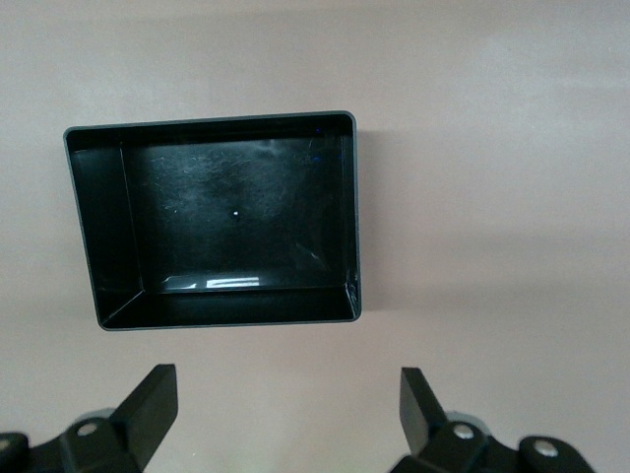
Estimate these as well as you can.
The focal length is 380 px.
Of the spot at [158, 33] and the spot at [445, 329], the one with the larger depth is the spot at [445, 329].
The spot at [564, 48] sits 47.4 cm from the camera.
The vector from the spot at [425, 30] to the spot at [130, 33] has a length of 37.5 cm.
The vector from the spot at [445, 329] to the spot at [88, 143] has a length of 53.4 cm.
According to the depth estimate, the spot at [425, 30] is 47.4 cm from the camera.
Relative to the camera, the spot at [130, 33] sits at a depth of 48.2 cm.
